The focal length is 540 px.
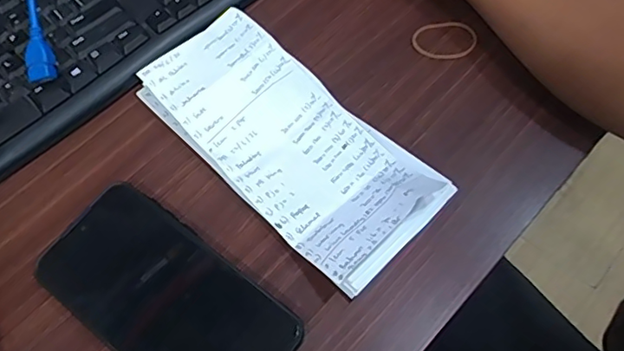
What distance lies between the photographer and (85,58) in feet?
1.315

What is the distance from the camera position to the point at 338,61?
41.1cm

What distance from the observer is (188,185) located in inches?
14.68

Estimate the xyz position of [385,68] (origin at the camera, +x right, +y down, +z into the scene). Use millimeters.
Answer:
(55, -81, 408)

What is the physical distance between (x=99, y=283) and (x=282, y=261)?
113 mm

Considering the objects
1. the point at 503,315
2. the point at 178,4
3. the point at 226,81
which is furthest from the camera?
the point at 503,315

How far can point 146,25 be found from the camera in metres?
0.413

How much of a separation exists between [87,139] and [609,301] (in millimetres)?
1053

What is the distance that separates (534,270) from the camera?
3.725ft

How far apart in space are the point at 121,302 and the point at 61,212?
8.5cm

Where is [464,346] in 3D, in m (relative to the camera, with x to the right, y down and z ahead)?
(0.147, 0.165, 0.530)

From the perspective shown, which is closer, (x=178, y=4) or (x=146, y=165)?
(x=146, y=165)

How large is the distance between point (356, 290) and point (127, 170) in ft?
0.588

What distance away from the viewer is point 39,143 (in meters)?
0.384

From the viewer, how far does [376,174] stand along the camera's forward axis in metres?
0.358

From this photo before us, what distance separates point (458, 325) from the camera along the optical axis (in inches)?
21.08

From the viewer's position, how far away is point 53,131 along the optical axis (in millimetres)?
387

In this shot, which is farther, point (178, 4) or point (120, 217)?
point (178, 4)

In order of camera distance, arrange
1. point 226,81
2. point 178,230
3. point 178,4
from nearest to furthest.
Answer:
point 178,230 < point 226,81 < point 178,4

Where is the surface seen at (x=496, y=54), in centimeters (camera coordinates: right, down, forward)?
(13.6, -9.0, 40.1)

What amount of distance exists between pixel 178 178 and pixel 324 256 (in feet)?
0.401

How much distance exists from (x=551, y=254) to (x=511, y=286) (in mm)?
644

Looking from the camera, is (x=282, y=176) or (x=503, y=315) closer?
(x=282, y=176)
